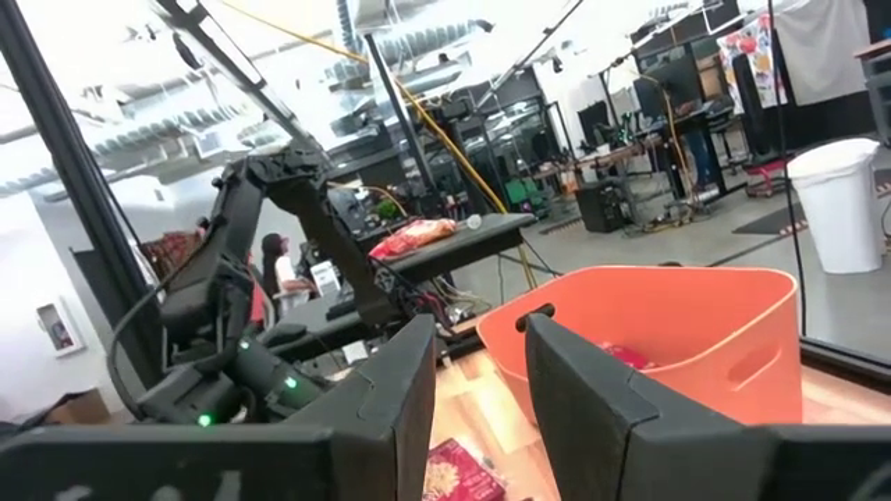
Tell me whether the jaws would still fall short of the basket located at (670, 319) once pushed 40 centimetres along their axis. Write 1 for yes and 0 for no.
0
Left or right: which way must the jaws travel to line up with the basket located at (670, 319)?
right
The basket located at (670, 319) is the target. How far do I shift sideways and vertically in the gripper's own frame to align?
23.0 centimetres to the right, then 17.5 centimetres down
